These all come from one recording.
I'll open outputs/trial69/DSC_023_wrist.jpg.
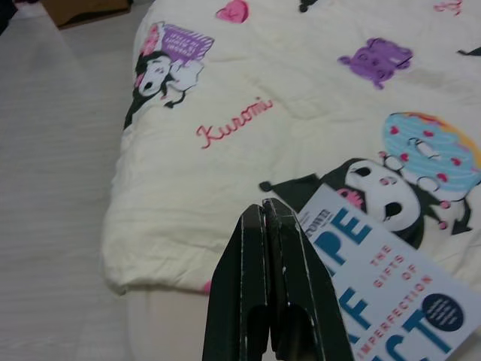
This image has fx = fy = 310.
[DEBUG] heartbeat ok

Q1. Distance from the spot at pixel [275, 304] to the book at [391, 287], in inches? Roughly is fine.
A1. 12 inches

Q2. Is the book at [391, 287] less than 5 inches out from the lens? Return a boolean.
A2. false

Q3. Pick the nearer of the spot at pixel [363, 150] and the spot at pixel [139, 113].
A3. the spot at pixel [363, 150]

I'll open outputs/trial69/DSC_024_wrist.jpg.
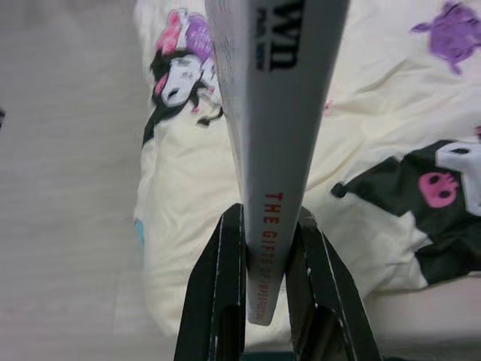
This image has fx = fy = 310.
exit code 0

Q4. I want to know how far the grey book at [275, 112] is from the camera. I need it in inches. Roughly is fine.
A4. 2 inches

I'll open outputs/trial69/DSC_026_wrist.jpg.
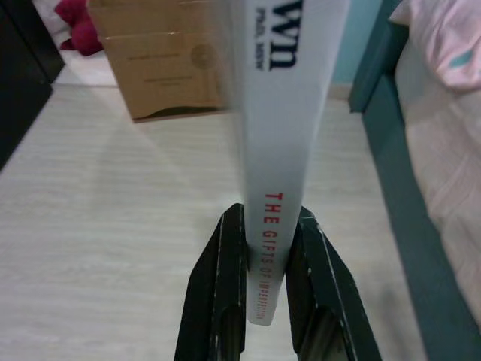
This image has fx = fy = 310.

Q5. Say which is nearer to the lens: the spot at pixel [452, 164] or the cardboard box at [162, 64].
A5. the spot at pixel [452, 164]

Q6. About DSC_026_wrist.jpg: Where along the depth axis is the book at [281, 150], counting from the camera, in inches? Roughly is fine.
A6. 2 inches

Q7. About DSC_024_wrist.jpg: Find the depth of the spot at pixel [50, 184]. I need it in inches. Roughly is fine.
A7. 37 inches

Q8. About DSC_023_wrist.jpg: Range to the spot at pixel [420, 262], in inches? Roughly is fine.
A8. 12 inches

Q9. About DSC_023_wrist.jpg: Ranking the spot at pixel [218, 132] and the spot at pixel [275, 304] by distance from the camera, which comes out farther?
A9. the spot at pixel [218, 132]

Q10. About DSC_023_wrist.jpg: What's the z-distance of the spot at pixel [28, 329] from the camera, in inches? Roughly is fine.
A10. 32 inches

